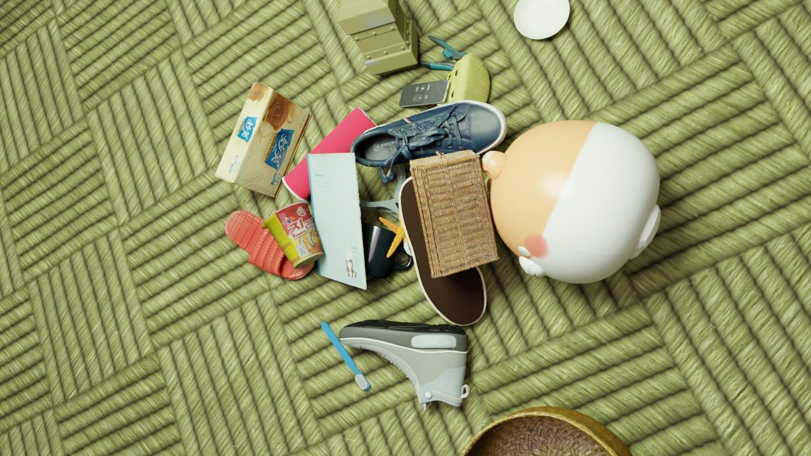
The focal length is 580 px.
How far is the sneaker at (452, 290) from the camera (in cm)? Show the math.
Opposite edges: (397, 197), (484, 313)
Actual span across the line of sight: about 27.3 cm
Span in the image = sqrt((484 - 397)^2 + (313 - 197)^2) = 145 px
Distance from the camera = focal length * actual span / span in the image = 580 * 27.3 / 145 = 109.2 cm
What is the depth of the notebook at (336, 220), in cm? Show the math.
Opposite edges: (331, 153), (342, 283)
Actual span across the line of sight: about 25.3 cm
Span in the image = sqrt((342 - 331)^2 + (283 - 153)^2) = 130 px
Distance from the camera = focal length * actual span / span in the image = 580 * 25.3 / 130 = 112.9 cm
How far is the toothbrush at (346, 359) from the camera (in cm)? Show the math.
Opposite edges: (321, 323), (368, 390)
Actual span across the line of sight: about 16.4 cm
Span in the image = sqrt((368 - 321)^2 + (390 - 323)^2) = 82 px
Distance from the camera = focal length * actual span / span in the image = 580 * 16.4 / 82 = 116.0 cm
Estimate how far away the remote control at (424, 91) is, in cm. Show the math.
Opposite edges: (400, 97), (447, 90)
Actual span across the line of sight: about 9.5 cm
Span in the image = sqrt((447 - 400)^2 + (97 - 90)^2) = 48 px
Distance from the camera = focal length * actual span / span in the image = 580 * 9.5 / 48 = 114.8 cm
